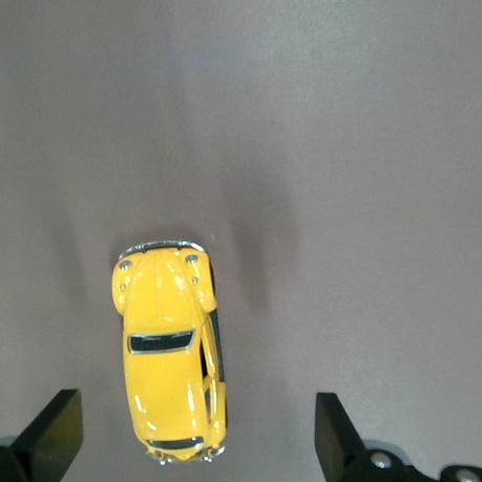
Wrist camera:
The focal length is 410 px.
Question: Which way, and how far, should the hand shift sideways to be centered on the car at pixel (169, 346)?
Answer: Left: 1.4 cm

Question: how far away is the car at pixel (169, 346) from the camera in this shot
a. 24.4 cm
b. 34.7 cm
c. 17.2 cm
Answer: c. 17.2 cm

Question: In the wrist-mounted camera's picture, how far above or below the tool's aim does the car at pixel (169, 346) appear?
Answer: Up: 2.0 cm

